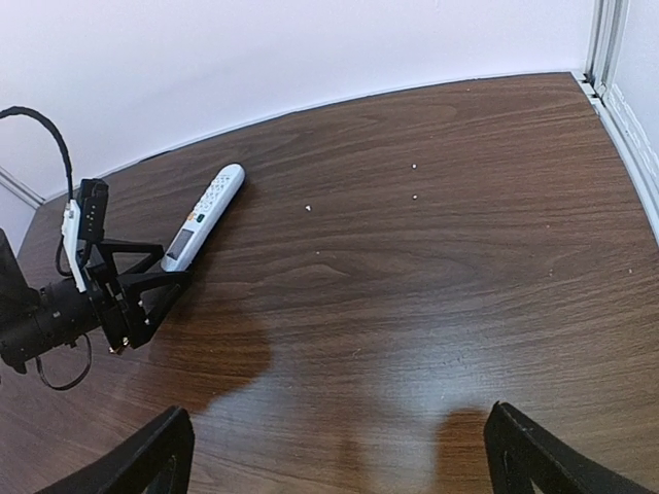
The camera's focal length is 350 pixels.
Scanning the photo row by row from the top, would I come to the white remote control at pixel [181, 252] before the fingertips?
yes
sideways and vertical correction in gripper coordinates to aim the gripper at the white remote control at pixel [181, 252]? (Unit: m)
0.163 m to the left, then 0.058 m down
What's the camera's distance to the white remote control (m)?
~0.344 m
